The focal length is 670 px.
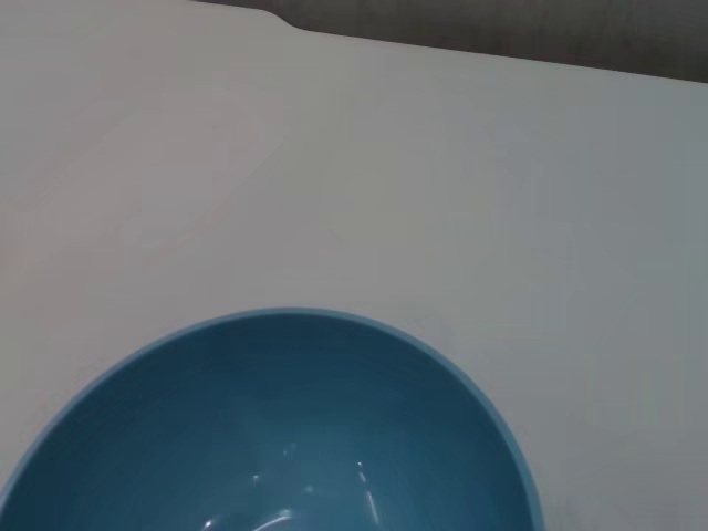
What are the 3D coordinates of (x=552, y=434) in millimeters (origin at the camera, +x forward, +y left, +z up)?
(270, -77, -67)

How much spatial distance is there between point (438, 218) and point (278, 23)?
27.4cm

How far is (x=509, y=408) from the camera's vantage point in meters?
0.280

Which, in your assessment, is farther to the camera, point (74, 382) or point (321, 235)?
point (321, 235)

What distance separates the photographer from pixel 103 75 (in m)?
0.509

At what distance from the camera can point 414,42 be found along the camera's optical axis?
0.543 meters

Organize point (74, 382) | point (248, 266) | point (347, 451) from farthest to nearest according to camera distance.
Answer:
point (248, 266) → point (74, 382) → point (347, 451)

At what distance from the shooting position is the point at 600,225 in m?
0.354

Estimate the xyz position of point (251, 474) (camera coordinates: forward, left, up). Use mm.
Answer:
(258, 42, -79)

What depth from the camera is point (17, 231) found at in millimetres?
386

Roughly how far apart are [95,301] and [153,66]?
9.52 inches

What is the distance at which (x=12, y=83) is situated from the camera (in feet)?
1.675

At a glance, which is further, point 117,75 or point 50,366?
point 117,75

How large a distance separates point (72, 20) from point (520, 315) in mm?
481

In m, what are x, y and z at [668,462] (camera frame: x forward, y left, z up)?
(0.258, -0.117, -0.075)

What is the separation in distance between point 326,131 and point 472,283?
0.532ft

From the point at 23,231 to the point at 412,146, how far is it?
23.2 centimetres

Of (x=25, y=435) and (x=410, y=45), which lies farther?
(x=410, y=45)

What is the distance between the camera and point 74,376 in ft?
1.013

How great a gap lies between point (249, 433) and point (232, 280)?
0.107 metres

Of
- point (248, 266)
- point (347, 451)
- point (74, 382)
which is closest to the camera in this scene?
point (347, 451)

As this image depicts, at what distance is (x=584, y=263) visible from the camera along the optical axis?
33.5cm

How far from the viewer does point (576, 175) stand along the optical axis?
0.384 metres
